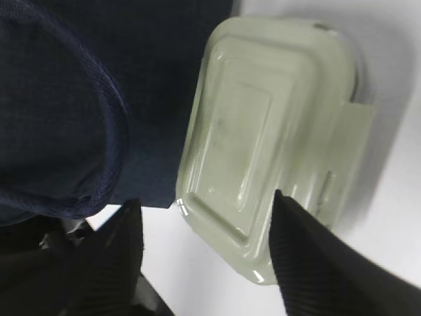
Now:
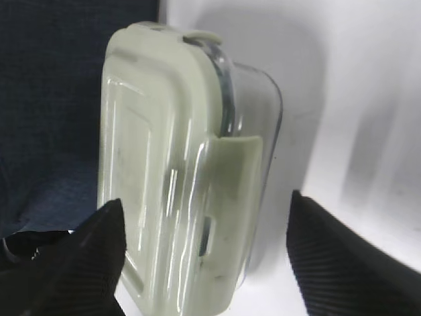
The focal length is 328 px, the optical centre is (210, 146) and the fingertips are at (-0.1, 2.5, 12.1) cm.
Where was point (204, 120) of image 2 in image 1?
[341, 87]
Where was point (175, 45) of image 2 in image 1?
[308, 30]
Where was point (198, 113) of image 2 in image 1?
[334, 81]
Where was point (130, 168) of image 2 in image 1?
[236, 135]
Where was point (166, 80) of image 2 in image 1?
[301, 56]
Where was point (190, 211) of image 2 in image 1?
[314, 166]
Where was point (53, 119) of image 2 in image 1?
[146, 92]
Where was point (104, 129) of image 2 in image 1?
[206, 103]
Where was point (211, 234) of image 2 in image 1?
[329, 186]
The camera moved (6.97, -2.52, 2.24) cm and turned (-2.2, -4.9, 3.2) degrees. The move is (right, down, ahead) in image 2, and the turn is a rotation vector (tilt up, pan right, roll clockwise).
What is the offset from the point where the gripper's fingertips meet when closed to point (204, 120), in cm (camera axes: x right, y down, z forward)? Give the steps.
Same point in image 1: (341, 87)
Lens distortion: small
Without the rotation = (341, 87) rotated by (2.2, 4.9, -3.2) degrees = (372, 63)
Disparity in x = 372 - 204 = 168 px
Pixels from centre = 372 - 210 = 162 px
Depth = (focal length * move right - pixels from centre * move ahead) / disparity = (328 * 6.97 - 162 * 2.24) / 168 = (2286.16 - 362.88) / 168 = 1923.28 / 168 = 11.4 cm
Right of the camera = (x - centre x) * depth / focal length = (204 - 210) * 11.4 / 328 = -0.2 cm
Down from the camera = (y - centre y) * depth / focal length = (120 - 146) * 11.4 / 328 = -0.9 cm
From the fingertips = (right, down, depth) - fingertips = (-0.2, -0.9, 11.4) - (-0.1, 2.5, 12.1) = (-0.1, -3.4, -0.7) cm
Is that point where the fingertips would close? no
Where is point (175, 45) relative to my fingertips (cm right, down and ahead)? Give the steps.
Same point in image 1: (308, 30)
Lens distortion: small
Without the rotation = (308, 30) rotated by (2.2, 4.9, -3.2) degrees = (334, 6)
Disparity in x = 334 - 175 = 159 px
Pixels from centre = 334 - 210 = 124 px
Depth = (focal length * move right - pixels from centre * move ahead) / disparity = (328 * 6.97 - 124 * 2.24) / 159 = (2286.16 - 277.76) / 159 = 2008.4 / 159 = 12.6 cm
Right of the camera = (x - centre x) * depth / focal length = (175 - 210) * 12.6 / 328 = -1.3 cm
Down from the camera = (y - centre y) * depth / focal length = (45 - 146) * 12.6 / 328 = -3.9 cm
From the fingertips = (right, down, depth) - fingertips = (-1.3, -3.9, 12.6) - (-0.1, 2.5, 12.1) = (-1.2, -6.4, 0.5) cm
Is that point where the fingertips would close? no
